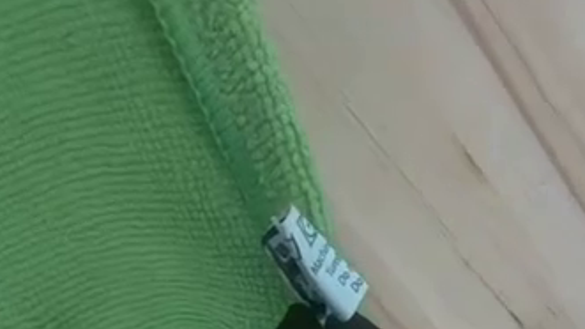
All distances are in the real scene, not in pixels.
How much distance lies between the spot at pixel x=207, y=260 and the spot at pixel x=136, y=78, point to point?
around 4.6 centimeters

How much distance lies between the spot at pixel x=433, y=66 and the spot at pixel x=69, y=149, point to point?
around 10.7 centimeters

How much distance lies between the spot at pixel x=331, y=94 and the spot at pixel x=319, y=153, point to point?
around 1.6 centimeters

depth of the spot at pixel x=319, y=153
around 15.9 centimeters

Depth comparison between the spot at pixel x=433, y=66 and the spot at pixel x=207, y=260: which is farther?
the spot at pixel x=433, y=66

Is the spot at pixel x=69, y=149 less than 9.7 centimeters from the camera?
nope

